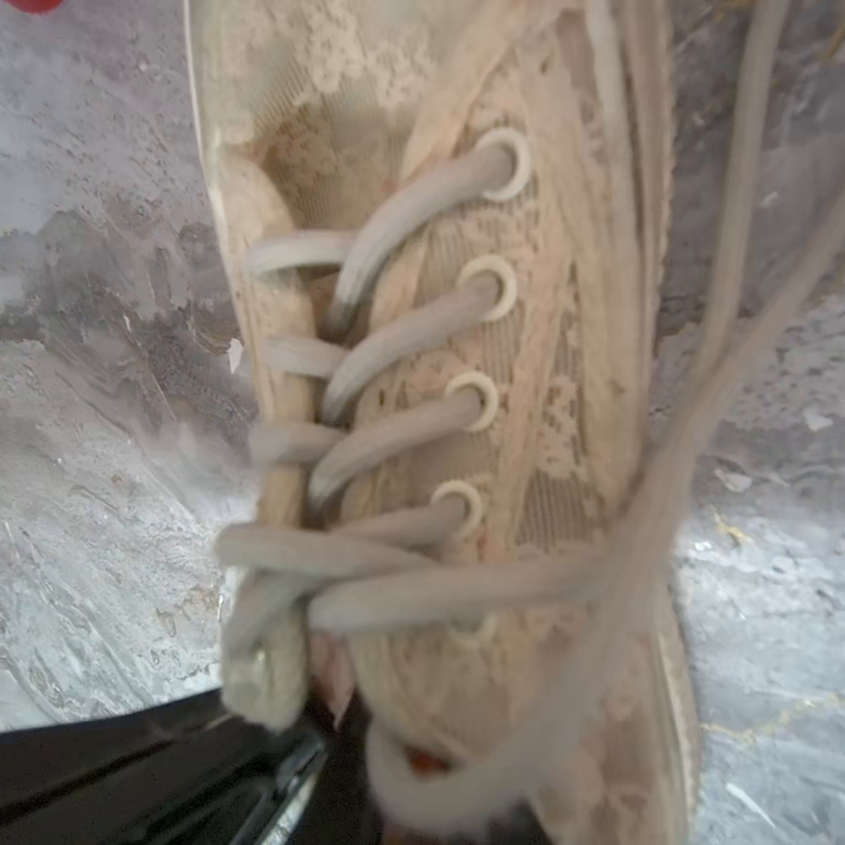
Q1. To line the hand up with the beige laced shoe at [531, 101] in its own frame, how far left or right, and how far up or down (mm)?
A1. right: 18 millimetres; up: 97 millimetres

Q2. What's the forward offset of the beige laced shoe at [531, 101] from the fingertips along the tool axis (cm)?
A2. about 3.0 centimetres

